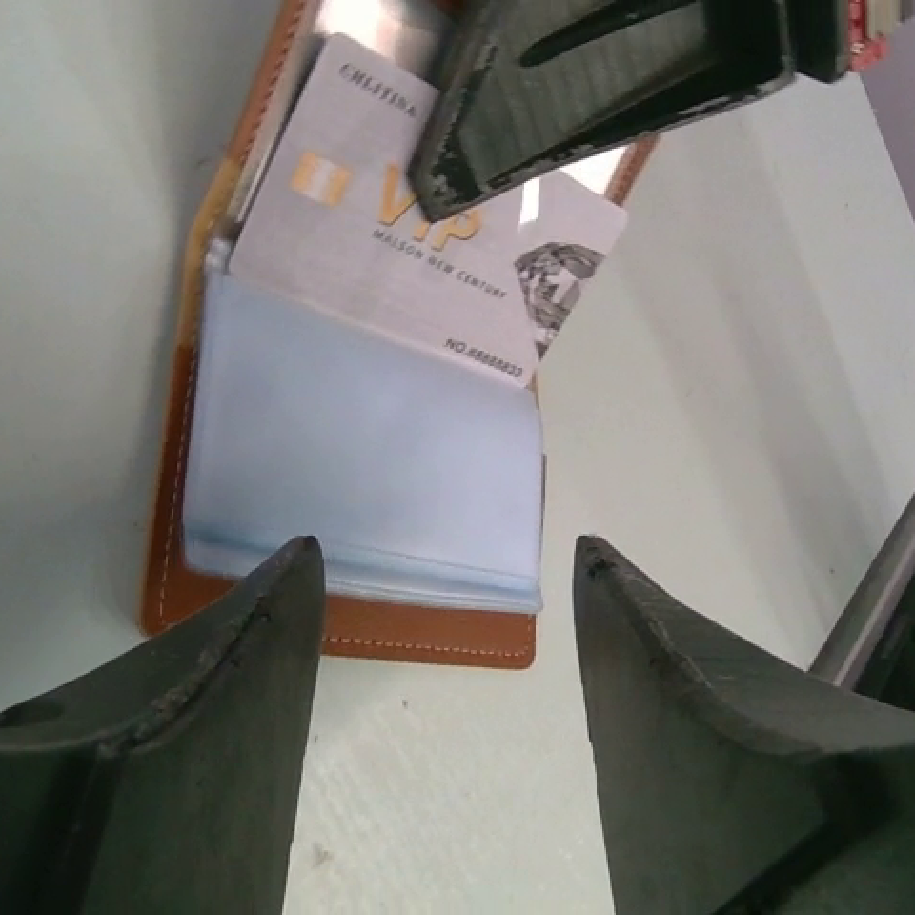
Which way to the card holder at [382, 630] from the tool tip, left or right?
left
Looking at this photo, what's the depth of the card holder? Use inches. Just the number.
7.0
